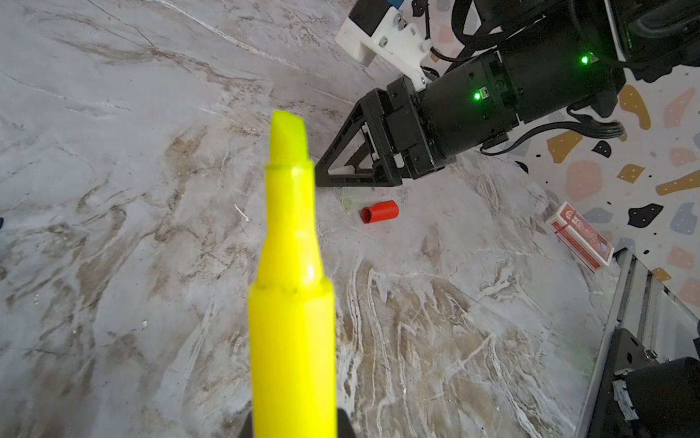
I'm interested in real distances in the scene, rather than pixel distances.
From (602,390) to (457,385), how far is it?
18.6 centimetres

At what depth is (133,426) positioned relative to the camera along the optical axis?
0.544ft

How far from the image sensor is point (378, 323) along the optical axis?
0.943ft

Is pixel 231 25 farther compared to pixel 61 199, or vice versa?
pixel 231 25

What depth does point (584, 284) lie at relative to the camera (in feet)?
1.63

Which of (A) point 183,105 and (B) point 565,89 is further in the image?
(A) point 183,105

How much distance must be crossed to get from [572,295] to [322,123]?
36.3cm

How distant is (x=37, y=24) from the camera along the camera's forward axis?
0.28 m

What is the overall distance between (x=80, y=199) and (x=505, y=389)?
365 millimetres

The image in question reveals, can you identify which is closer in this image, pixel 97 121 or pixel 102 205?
pixel 102 205

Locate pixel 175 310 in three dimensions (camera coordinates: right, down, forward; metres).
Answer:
(-0.112, 0.055, 0.209)

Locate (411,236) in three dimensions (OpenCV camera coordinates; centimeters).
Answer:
(6.1, 1.7, 37.4)

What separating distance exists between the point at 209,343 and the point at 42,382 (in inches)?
3.37

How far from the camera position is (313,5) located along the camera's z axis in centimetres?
57.9

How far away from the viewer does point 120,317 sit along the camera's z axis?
190mm

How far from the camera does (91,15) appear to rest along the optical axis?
0.32 meters

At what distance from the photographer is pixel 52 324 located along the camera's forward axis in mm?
170
